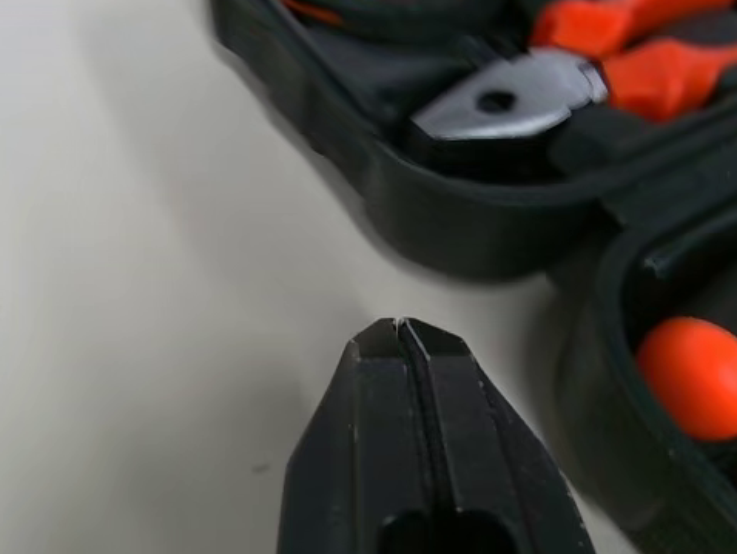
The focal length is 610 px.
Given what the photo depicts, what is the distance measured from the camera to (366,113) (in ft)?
0.442

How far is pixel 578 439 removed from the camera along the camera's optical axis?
0.113 metres

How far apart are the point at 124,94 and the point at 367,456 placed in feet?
0.504

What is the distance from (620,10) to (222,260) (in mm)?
117

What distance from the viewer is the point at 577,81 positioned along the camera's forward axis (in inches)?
5.78

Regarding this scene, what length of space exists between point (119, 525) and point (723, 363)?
0.354ft

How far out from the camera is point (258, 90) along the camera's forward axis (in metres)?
0.186

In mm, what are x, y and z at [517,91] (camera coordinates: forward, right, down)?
(145, 34, -43)

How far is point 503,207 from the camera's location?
120mm

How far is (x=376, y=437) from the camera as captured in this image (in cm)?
6.4

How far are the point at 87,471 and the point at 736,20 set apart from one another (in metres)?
0.201

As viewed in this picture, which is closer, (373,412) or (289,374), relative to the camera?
(373,412)

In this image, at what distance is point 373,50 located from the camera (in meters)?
0.155

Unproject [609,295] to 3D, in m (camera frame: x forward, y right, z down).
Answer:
(0.104, 0.040, 0.003)

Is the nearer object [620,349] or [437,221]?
[620,349]

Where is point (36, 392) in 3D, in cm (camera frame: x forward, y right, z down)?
(11.8, -6.7, 2.3)

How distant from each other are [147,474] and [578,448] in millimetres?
81

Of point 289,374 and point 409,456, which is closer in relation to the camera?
point 409,456

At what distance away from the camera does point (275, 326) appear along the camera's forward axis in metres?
0.133

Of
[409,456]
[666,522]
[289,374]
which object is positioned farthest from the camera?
[289,374]

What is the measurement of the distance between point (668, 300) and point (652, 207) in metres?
0.018

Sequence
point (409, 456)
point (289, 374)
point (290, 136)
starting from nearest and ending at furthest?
point (409, 456) < point (289, 374) < point (290, 136)

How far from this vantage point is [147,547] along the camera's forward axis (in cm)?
10.1
